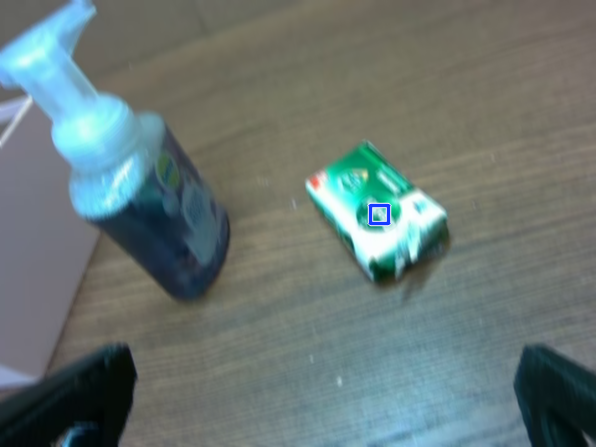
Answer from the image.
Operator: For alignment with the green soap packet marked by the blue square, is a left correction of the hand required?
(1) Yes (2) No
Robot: (2) No
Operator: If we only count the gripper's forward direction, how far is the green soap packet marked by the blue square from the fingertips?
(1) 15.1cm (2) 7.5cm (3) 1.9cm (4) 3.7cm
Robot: (1) 15.1cm
